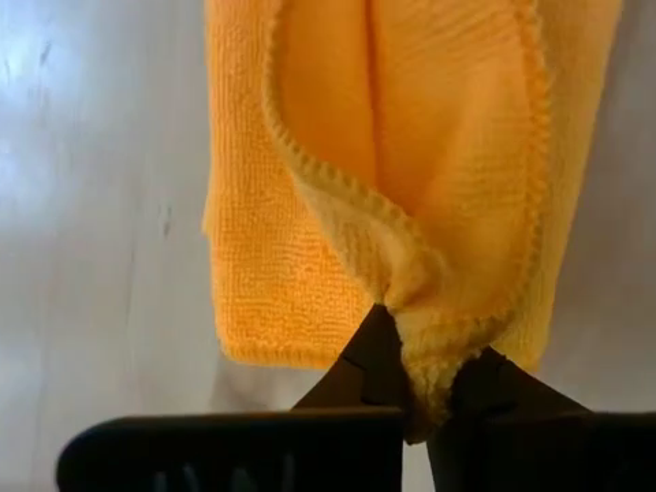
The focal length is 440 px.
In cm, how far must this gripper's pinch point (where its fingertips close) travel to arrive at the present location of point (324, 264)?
2.7

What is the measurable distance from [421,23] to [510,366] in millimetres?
76

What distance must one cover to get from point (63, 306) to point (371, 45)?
0.174 m

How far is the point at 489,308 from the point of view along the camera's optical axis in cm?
8.1

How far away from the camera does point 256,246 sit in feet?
0.411

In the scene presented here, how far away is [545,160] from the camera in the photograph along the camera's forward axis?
3.44 inches

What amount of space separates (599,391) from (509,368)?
0.054m

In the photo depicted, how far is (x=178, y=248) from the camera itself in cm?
16.5

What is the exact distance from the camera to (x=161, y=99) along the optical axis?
0.530ft

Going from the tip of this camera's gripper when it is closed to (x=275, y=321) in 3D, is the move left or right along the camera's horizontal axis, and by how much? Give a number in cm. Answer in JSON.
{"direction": "left", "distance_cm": 3.3}

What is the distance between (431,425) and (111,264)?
15.2cm

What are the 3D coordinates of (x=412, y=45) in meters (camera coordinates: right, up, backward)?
(0.020, 0.046, -0.101)

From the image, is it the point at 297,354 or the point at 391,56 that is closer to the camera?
the point at 391,56

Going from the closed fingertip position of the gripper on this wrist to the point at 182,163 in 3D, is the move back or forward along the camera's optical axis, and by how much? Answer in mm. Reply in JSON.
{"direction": "forward", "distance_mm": 52}

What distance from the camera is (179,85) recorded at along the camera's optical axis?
157mm

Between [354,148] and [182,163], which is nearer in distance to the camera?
[354,148]

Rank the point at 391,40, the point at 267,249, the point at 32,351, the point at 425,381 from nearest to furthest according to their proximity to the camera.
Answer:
the point at 425,381 < the point at 391,40 < the point at 267,249 < the point at 32,351

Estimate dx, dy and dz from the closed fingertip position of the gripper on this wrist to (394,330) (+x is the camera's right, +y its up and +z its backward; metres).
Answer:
(-0.006, 0.004, 0.023)

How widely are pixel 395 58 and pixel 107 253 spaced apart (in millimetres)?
140

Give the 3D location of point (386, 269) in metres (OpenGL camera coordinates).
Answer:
(0.013, -0.005, -0.094)

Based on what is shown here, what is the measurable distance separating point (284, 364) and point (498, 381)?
0.249 ft

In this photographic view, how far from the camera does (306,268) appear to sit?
121 mm

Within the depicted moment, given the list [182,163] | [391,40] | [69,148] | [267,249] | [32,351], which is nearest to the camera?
[391,40]

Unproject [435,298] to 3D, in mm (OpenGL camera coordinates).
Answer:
(21, -10, -85)

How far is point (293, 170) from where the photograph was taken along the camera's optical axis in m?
0.103

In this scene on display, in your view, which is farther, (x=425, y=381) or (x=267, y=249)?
(x=267, y=249)

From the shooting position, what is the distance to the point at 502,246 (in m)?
0.086
